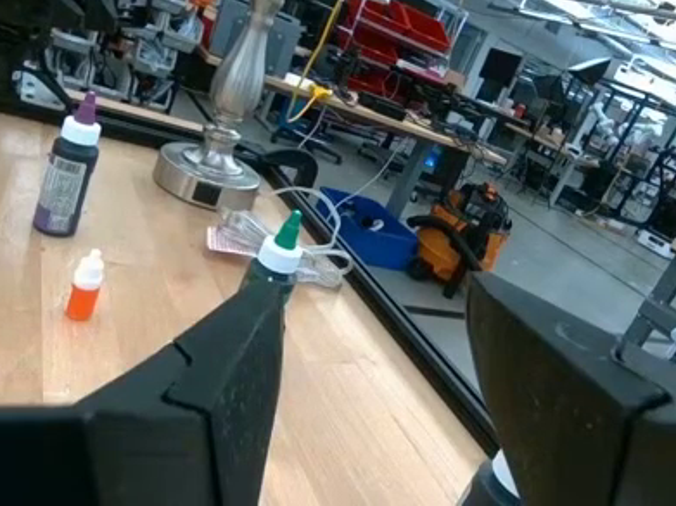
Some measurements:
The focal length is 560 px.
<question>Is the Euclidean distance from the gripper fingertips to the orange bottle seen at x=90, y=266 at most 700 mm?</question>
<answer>Yep.</answer>
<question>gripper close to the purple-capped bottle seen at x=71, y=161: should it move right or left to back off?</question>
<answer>Right.</answer>
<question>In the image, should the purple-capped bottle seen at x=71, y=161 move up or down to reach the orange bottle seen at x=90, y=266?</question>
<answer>Down.</answer>
